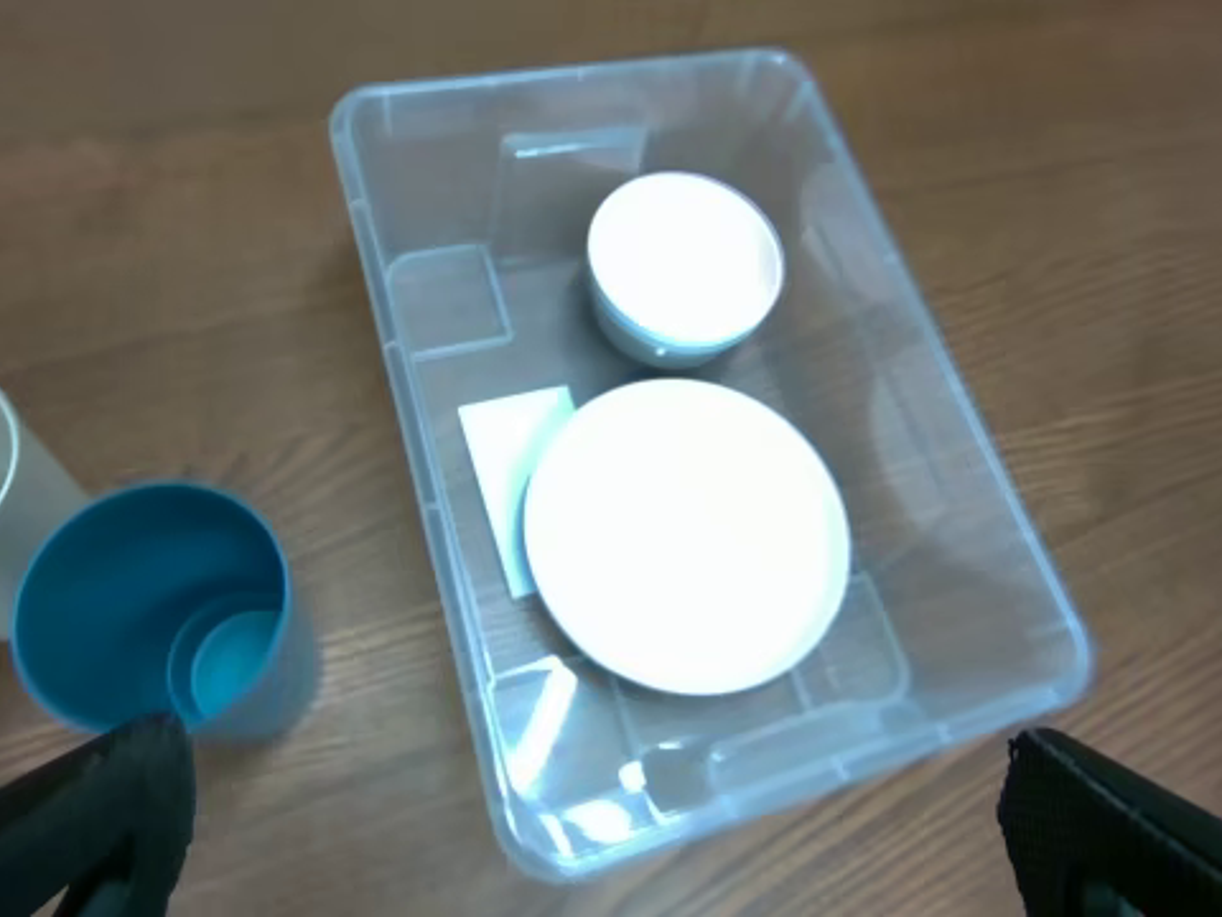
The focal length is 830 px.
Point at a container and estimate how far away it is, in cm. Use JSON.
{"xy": [482, 156], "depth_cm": 47.6}
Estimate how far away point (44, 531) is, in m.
0.33
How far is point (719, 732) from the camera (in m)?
0.46
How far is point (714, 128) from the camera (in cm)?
51.1
